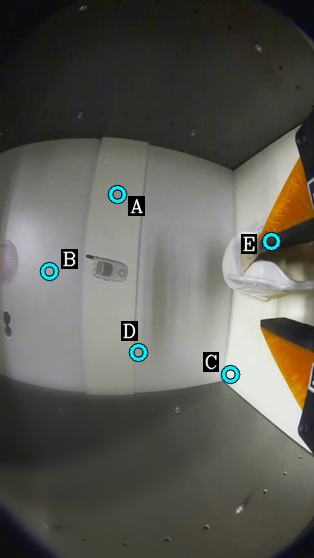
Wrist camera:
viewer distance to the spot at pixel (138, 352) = 25.0 centimetres
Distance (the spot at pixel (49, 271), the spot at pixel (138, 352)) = 15.8 centimetres
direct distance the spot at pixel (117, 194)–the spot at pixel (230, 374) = 30.0 centimetres
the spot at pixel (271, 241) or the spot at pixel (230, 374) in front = The spot at pixel (271, 241)
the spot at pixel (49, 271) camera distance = 22.3 centimetres
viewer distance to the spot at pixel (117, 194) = 23.6 centimetres
